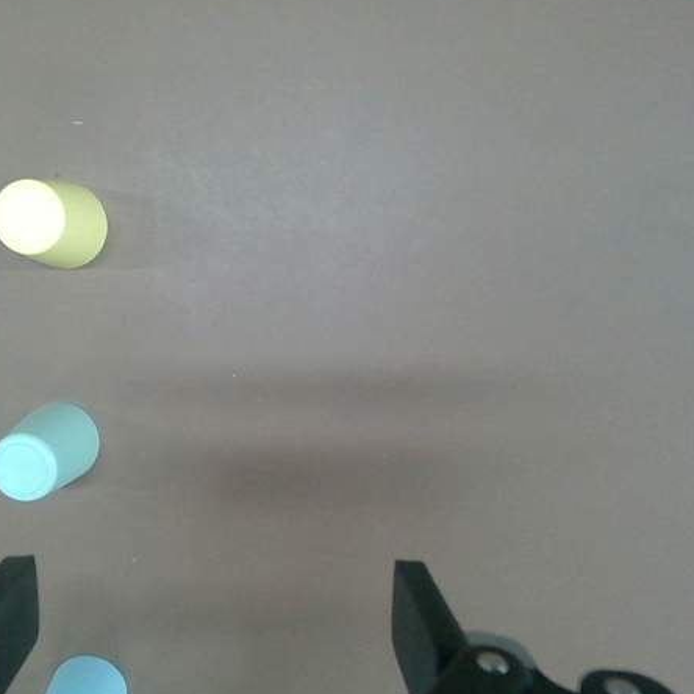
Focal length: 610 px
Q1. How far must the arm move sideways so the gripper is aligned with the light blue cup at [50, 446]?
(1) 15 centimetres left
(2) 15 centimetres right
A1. 1

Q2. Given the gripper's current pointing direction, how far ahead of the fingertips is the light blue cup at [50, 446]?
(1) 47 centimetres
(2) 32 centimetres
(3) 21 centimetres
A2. 2

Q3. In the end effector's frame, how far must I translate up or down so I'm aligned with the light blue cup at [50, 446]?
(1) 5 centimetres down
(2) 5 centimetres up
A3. 1

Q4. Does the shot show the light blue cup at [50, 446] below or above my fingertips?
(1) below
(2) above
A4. 2

